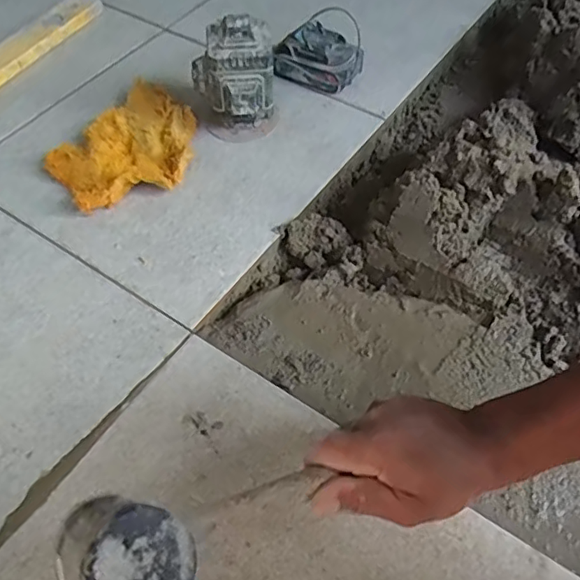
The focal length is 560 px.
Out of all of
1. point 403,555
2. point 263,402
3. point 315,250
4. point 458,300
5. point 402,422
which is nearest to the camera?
point 402,422

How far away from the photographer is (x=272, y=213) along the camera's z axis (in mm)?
661

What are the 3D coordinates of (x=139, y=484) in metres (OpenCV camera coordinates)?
(-0.129, 0.166, 0.476)

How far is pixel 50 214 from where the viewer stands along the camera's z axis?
0.665 m

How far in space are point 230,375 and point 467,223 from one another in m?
0.302

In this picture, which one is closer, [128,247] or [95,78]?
[128,247]

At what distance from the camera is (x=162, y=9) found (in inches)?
37.34

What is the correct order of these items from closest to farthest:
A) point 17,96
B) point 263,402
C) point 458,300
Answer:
point 263,402, point 458,300, point 17,96

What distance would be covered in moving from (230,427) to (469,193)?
352 millimetres

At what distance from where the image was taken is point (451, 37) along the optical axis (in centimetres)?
87.7

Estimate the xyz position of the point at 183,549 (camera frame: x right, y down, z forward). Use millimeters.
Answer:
(-54, 131, 280)

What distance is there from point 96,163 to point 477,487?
555mm

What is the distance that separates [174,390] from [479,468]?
0.936 ft

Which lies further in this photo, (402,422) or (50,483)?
(50,483)

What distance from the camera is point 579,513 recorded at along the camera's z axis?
463mm

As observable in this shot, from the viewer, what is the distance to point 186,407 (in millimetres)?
515

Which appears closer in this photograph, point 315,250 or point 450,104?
point 315,250

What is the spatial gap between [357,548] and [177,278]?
1.064 feet

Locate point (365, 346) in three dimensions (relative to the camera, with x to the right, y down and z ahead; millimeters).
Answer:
(75, 56, 557)

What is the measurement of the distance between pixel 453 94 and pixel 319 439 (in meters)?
0.662

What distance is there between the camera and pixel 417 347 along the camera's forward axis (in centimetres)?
55.0

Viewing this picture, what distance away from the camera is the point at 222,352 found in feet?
1.821

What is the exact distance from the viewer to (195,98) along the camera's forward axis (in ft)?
2.455
